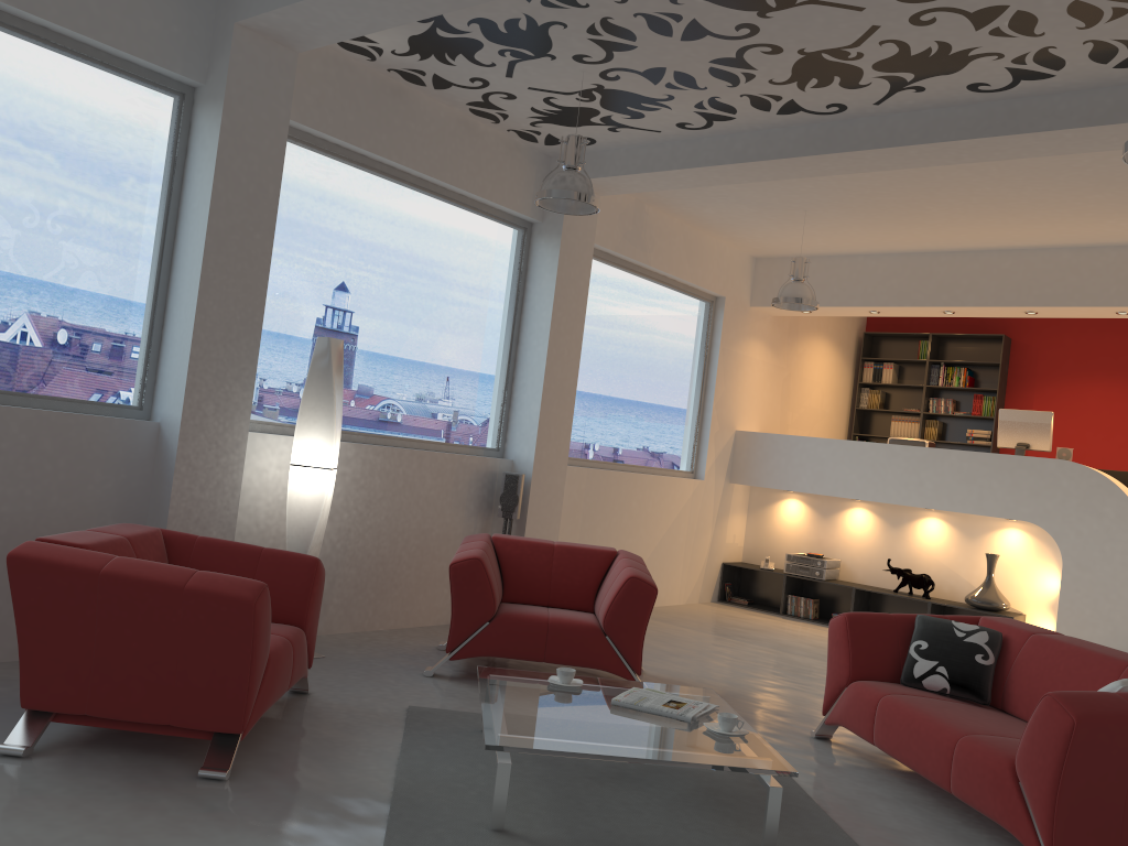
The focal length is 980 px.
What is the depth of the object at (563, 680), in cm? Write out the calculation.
Edges: (548, 681), (582, 681)
Real span ≈ 15.1 cm
Apparent span = 582 - 548 = 34 px
Depth = focal length * real span / apparent span = 980 * 15.1 / 34 = 435.2 cm
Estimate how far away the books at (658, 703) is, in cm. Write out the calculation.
Edges: (619, 694), (707, 714)
Real span ≈ 37.8 cm
Apparent span = sqrt((707 - 619)^2 + (714 - 694)^2) = 90 px
Depth = focal length * real span / apparent span = 980 * 37.8 / 90 = 411.6 cm
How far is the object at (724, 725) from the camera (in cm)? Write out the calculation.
Edges: (703, 725), (747, 724)
Real span ≈ 16.9 cm
Apparent span = sqrt((747 - 703)^2 + (725 - 724)^2) = 44 px
Depth = focal length * real span / apparent span = 980 * 16.9 / 44 = 376.4 cm
